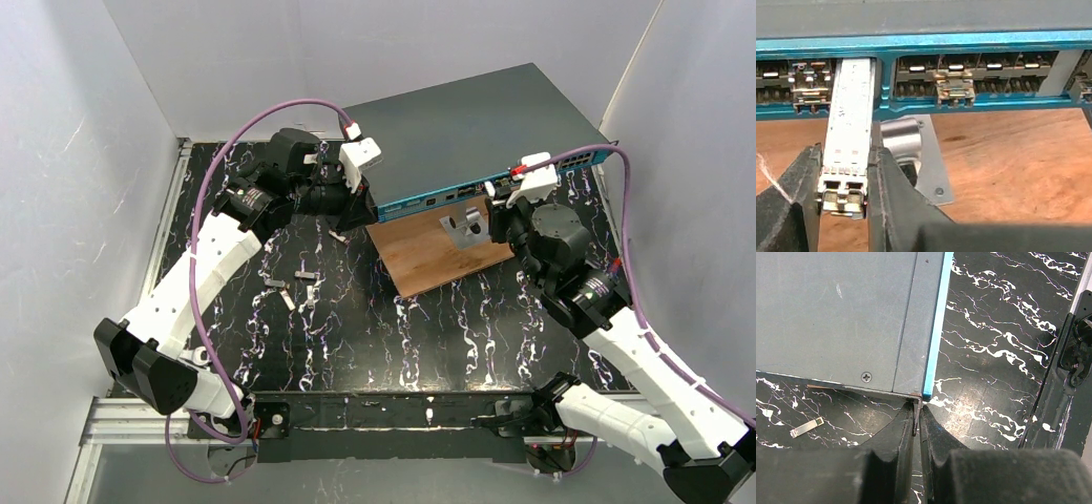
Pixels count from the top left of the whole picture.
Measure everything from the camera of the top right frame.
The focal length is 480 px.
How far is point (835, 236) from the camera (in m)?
0.43
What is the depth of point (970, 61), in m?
0.18
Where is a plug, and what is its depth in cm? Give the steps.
Position in the image: (847, 123)
Opposite edges: (827, 136), (871, 139)
Size in the image = sqrt((871 - 827)^2 + (139 - 136)^2) = 44 px
Physical size: about 1.2 cm
Distance from the camera = focal length * physical size / size in the image = 480 * 1.2 / 44 = 13.1 cm
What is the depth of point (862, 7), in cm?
16.6
